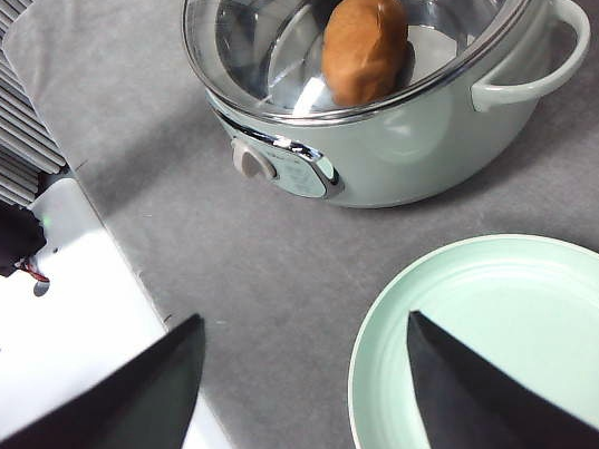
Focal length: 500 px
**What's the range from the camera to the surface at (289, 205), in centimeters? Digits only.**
43.2

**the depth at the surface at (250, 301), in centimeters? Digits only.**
41.1

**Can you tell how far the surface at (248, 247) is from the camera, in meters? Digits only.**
0.431

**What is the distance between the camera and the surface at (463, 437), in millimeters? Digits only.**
92

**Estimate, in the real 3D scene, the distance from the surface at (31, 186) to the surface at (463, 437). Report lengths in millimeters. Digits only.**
1806

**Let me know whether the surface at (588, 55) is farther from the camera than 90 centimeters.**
No

